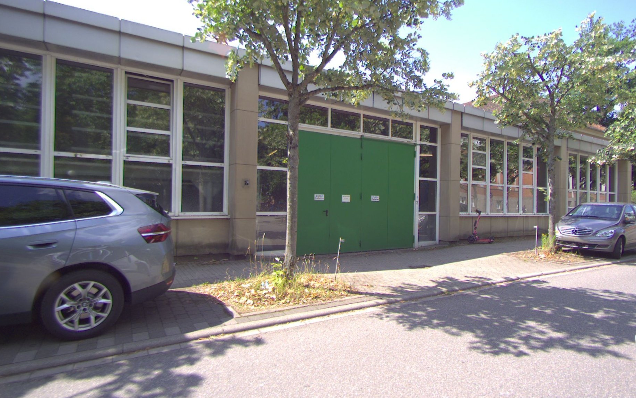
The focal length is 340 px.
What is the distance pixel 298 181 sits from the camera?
9.48 m

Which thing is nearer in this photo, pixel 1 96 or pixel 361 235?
pixel 1 96

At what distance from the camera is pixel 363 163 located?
1061 centimetres

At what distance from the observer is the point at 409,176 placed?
11657 millimetres

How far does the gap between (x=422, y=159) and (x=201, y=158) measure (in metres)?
27.9

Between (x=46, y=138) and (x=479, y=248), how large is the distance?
11332mm

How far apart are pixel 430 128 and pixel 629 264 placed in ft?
23.2

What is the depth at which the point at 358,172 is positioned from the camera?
1057cm

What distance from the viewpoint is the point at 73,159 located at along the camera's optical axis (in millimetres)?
7241

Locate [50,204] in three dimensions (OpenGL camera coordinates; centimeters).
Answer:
(-285, -5, -367)

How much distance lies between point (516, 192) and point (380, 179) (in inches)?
309

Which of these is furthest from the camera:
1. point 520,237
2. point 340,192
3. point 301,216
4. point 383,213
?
point 520,237

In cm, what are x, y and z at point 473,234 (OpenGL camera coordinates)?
(576, -124, -1257)

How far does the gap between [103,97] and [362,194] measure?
7.13m

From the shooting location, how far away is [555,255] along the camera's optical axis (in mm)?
9284

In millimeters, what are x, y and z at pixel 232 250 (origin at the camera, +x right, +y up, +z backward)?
(-2014, -1158, -8033)

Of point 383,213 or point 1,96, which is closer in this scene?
point 1,96

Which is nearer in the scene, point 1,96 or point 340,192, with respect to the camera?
point 1,96

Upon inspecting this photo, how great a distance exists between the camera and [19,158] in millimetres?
6829

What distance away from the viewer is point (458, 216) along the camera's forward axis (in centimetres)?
1283

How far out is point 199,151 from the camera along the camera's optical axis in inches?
331

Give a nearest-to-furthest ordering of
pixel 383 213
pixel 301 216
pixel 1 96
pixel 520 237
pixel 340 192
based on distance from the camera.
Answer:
pixel 1 96, pixel 301 216, pixel 340 192, pixel 383 213, pixel 520 237

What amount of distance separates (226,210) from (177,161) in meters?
1.56
